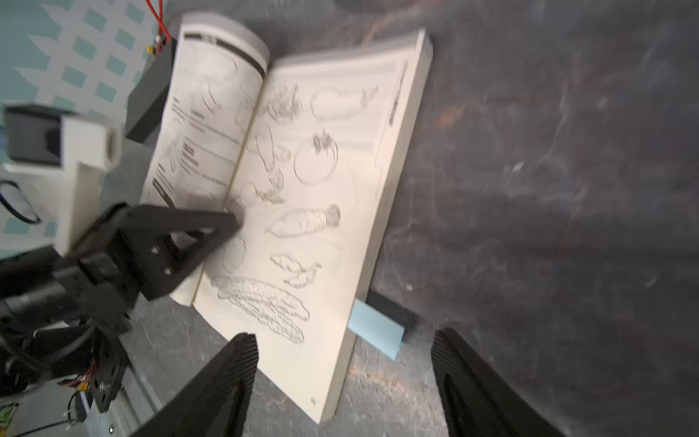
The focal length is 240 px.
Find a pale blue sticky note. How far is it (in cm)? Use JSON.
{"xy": [379, 331], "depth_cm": 15.7}
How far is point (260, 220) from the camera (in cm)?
23.2
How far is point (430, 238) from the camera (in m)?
0.162
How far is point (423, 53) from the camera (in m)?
0.181
